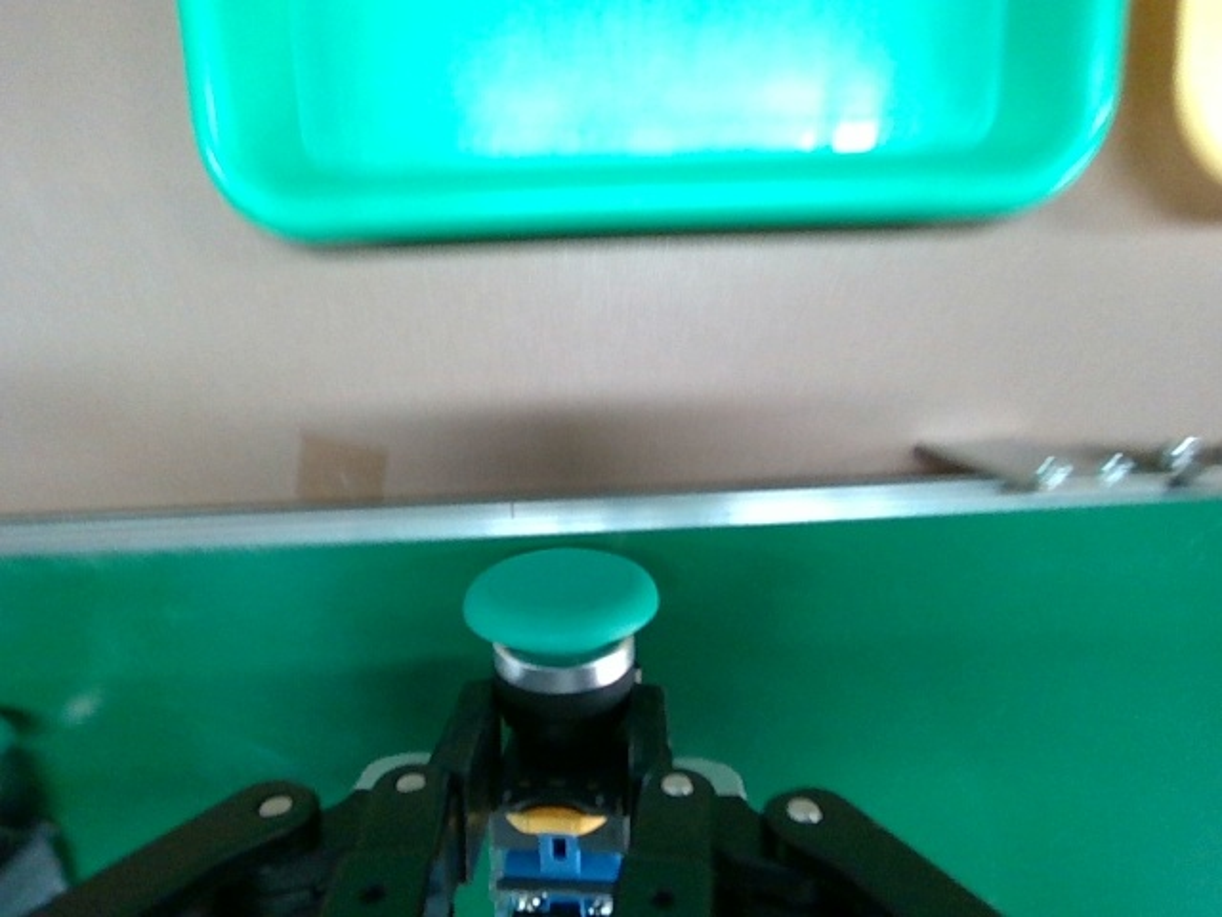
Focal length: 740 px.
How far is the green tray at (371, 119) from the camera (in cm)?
20.3
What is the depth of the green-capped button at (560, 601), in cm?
15.0
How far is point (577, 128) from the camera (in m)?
0.223
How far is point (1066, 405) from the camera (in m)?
0.237
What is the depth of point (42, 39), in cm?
22.3
